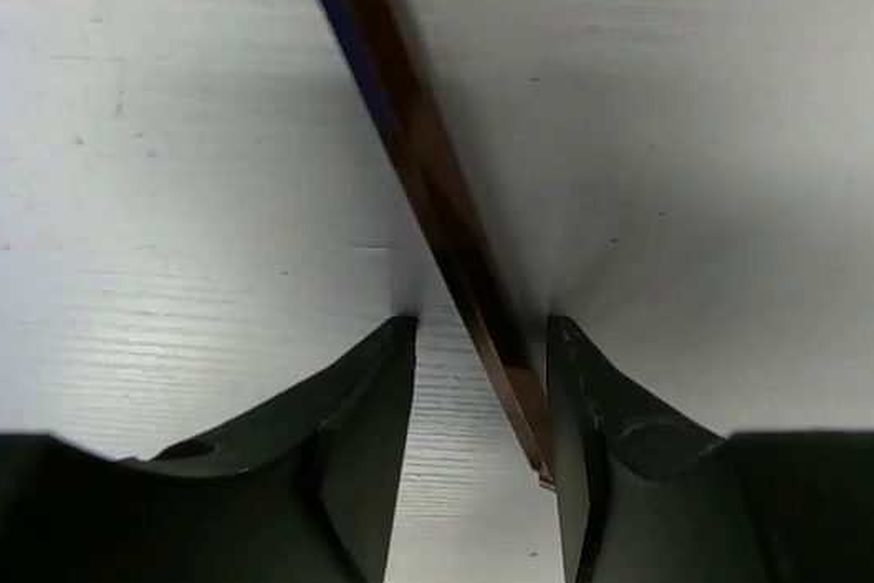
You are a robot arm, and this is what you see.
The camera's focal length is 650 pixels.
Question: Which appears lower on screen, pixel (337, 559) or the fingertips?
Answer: pixel (337, 559)

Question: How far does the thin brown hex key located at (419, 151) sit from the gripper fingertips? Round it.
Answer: 0.05 m

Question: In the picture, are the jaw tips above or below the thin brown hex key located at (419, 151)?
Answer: below

